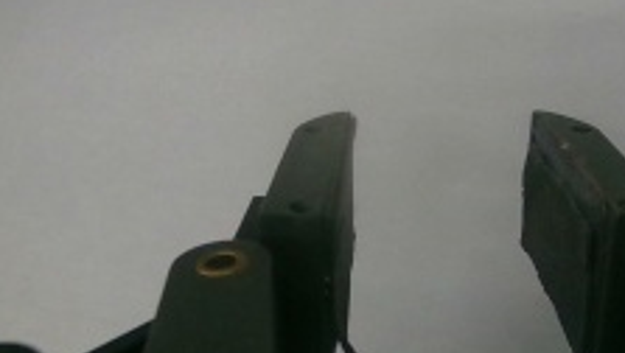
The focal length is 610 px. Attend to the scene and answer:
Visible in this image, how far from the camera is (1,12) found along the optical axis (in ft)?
0.917

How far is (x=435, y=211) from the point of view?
0.146 m

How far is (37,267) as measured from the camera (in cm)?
19.5

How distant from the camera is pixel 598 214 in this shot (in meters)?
0.072

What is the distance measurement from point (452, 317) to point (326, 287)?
0.217 feet

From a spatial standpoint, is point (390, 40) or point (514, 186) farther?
point (390, 40)

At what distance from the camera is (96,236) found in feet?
0.626

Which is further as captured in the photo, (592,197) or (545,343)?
(545,343)

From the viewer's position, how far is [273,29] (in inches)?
7.87

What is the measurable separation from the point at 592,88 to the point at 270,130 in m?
0.090

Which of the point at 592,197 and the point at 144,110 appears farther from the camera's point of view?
the point at 144,110

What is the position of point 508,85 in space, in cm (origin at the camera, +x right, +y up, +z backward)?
(5.1, 2.4, -15.3)

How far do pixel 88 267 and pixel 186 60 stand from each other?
73 millimetres

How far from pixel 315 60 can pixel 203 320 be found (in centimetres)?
13.2

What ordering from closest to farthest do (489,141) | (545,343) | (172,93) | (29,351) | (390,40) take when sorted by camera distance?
1. (29,351)
2. (545,343)
3. (489,141)
4. (390,40)
5. (172,93)

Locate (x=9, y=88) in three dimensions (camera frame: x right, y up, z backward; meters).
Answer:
(-0.116, 0.035, -0.248)

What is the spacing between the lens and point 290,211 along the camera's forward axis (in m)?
0.077

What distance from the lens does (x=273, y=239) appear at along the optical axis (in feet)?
0.251

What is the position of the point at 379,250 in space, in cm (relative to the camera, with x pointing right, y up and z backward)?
(1.7, -1.8, -14.8)

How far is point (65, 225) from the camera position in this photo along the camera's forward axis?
0.651 ft

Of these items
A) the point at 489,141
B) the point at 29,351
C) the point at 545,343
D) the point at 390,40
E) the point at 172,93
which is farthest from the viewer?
the point at 172,93

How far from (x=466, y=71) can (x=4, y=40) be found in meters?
0.203
